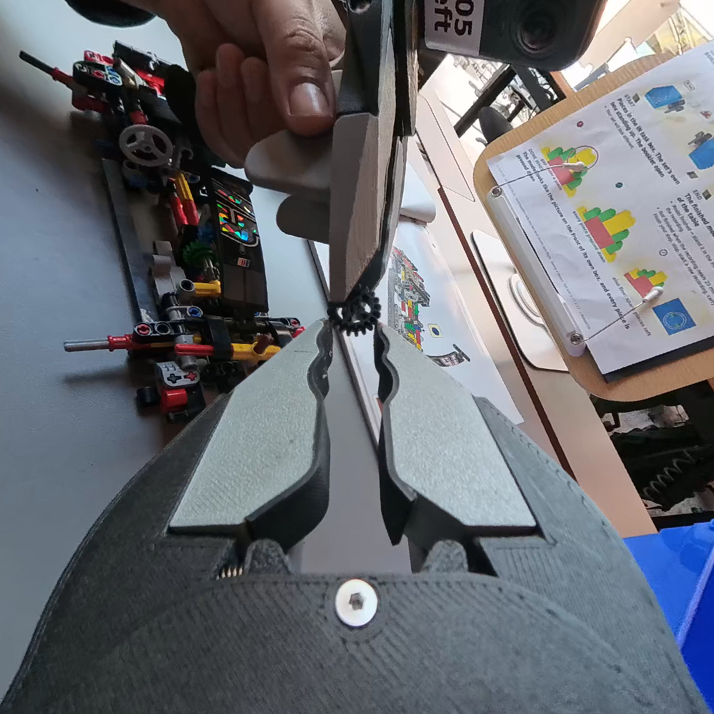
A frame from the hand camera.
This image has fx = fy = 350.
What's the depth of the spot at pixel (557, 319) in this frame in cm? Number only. 36.9
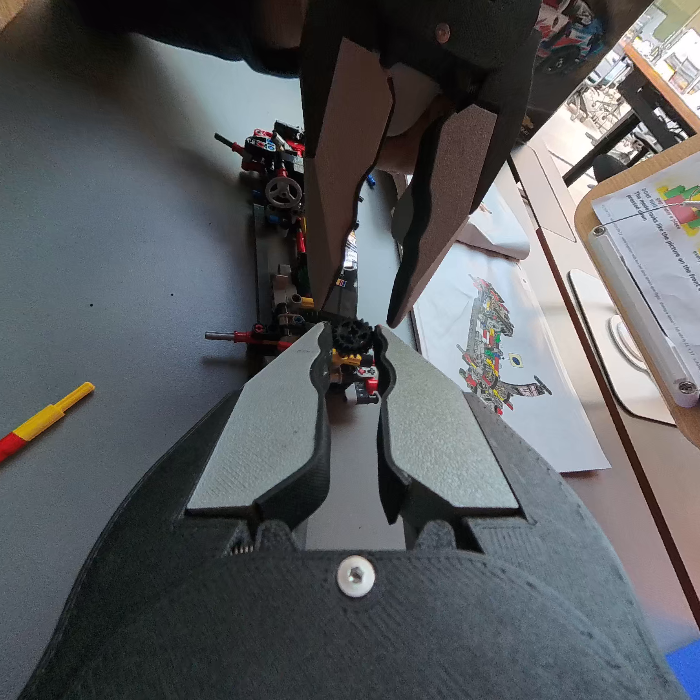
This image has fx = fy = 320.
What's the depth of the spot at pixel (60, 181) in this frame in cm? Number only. 20.2
